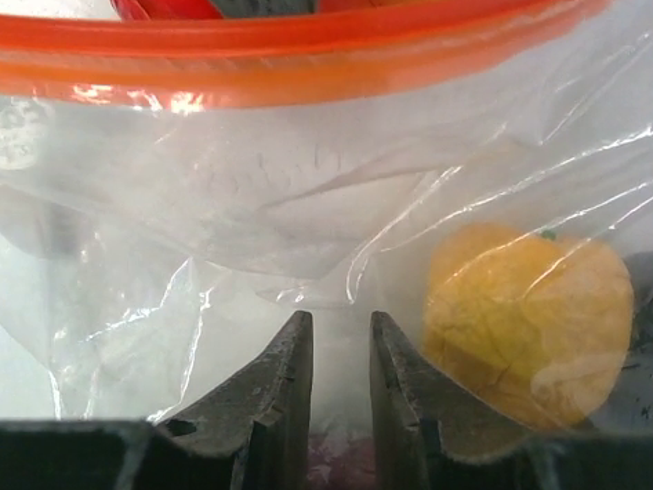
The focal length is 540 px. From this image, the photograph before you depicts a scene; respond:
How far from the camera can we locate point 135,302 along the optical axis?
6.46 inches

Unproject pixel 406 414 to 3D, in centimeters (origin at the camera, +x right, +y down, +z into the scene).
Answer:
(1.2, 2.6, 8.0)

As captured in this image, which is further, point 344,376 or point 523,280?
point 344,376

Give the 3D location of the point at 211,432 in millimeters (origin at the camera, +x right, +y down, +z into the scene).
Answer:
(-15, 25, 71)

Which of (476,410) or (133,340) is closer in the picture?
(476,410)

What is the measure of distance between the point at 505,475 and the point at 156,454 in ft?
0.078

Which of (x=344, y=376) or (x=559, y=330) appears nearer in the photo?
(x=559, y=330)

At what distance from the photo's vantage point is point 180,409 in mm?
163

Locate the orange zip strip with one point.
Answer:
(246,40)

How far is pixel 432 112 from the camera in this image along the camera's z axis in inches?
6.44

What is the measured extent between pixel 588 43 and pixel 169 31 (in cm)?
13.6

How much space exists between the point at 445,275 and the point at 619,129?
0.280ft

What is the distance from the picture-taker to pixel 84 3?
0.152 metres

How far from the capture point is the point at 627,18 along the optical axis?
169 millimetres

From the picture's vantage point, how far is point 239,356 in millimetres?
165

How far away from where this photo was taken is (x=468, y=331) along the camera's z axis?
5.36 inches

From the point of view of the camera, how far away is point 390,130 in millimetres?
163

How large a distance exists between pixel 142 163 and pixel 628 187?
0.503 ft
